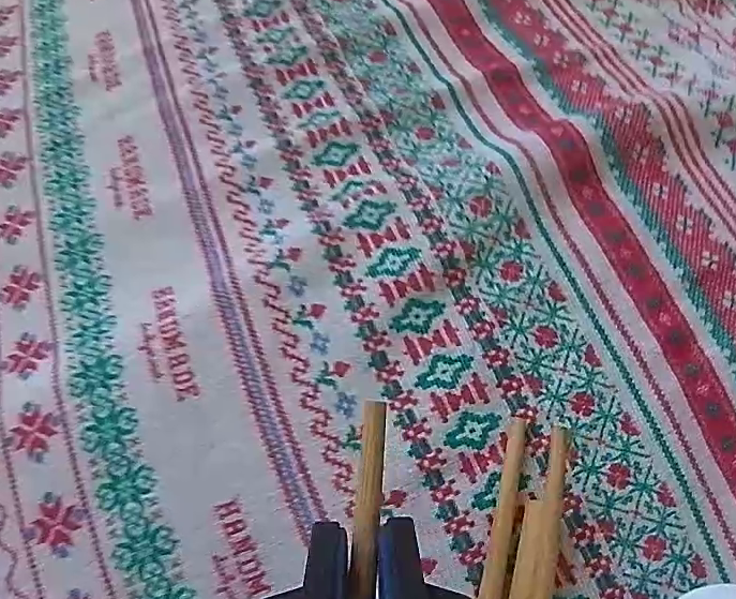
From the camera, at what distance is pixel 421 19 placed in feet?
0.818

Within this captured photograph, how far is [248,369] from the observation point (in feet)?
0.598

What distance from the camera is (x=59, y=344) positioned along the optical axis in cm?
19.3

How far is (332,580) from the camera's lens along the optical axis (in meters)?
0.098

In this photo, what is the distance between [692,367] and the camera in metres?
0.179

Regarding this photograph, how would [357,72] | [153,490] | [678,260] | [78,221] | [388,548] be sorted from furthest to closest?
[357,72], [78,221], [678,260], [153,490], [388,548]

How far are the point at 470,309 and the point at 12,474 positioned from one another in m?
0.143

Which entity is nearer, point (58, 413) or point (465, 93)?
point (58, 413)

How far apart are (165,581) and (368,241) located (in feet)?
0.371

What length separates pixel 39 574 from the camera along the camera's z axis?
15.6 cm

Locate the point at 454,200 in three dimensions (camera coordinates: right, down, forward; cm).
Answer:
(2.6, -3.0, 19.9)

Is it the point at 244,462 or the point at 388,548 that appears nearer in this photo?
the point at 388,548

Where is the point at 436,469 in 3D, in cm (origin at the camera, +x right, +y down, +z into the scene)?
(1.8, 4.4, 16.8)

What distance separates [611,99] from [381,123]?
0.086m

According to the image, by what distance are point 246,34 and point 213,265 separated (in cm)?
11.0

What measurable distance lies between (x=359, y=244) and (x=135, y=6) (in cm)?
17.2

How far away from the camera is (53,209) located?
0.718 feet

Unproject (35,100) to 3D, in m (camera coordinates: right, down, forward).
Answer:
(-0.137, -0.086, 0.243)

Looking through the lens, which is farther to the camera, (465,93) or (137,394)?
(465,93)

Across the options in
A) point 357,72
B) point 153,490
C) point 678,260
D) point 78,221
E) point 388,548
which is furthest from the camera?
point 357,72

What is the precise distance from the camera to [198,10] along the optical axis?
0.262 meters

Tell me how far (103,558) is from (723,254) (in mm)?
210

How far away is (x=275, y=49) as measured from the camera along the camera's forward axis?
0.813 ft
